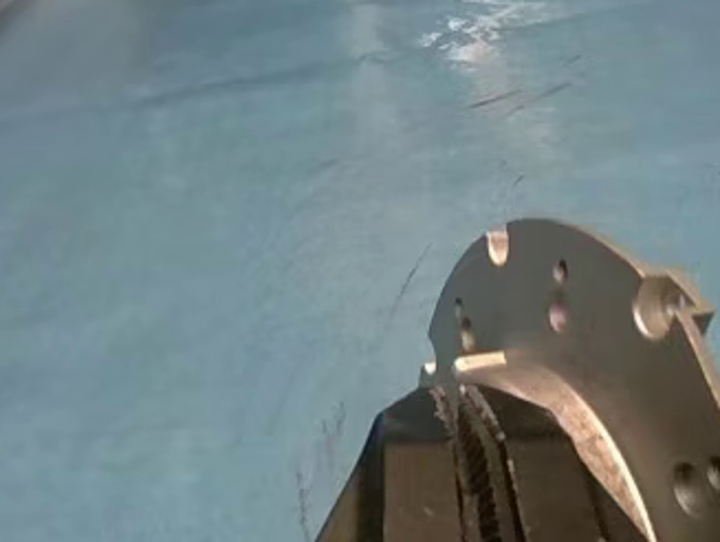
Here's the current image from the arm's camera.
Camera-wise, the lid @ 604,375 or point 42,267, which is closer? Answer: lid @ 604,375
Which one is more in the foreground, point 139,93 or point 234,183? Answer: point 234,183
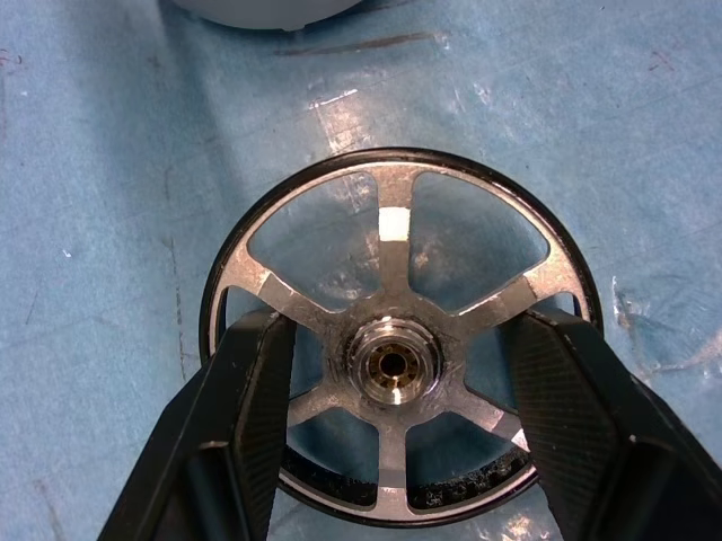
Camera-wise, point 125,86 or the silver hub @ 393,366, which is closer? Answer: silver hub @ 393,366
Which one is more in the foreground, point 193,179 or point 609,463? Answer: point 609,463
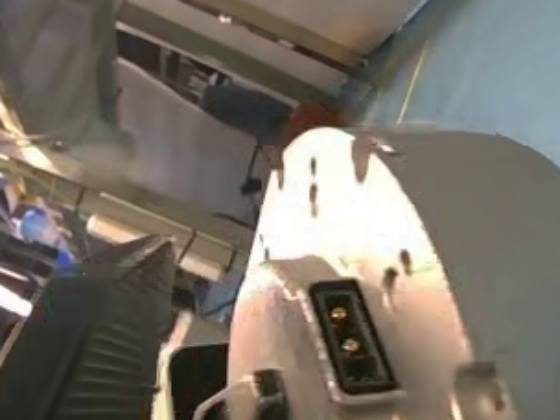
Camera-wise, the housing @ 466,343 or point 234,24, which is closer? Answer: housing @ 466,343
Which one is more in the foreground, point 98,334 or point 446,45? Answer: point 98,334
